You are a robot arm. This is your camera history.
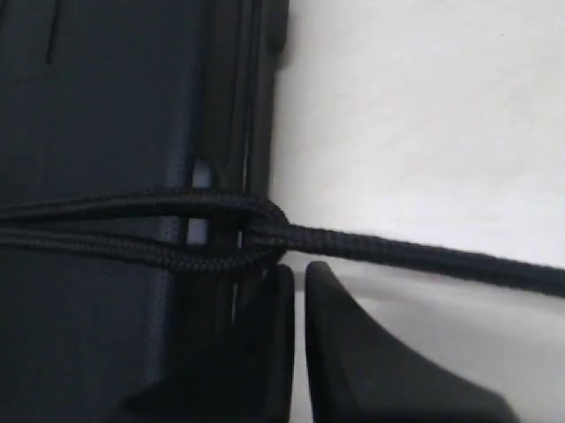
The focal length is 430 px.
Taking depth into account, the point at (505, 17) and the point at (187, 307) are 5.9 inches apart.
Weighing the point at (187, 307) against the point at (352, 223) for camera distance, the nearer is the point at (187, 307).
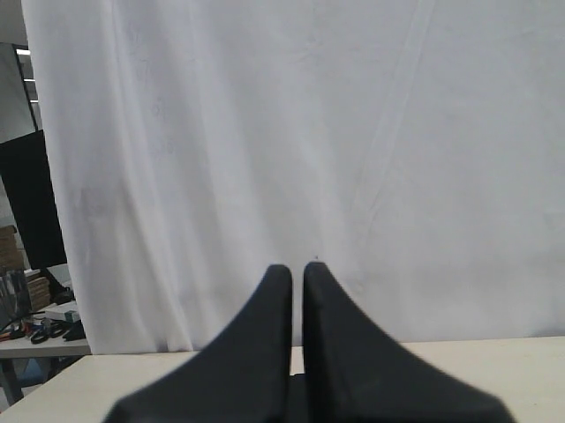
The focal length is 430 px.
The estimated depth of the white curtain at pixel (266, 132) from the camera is 27.5 inches.
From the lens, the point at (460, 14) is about 23.4 inches away.
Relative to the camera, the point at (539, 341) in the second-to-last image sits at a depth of 5.2 inches.
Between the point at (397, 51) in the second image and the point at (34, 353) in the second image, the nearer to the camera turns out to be the point at (397, 51) in the second image.
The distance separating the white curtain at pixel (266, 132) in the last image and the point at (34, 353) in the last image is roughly 35.7 inches.
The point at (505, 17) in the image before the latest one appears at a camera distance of 6.3 inches.
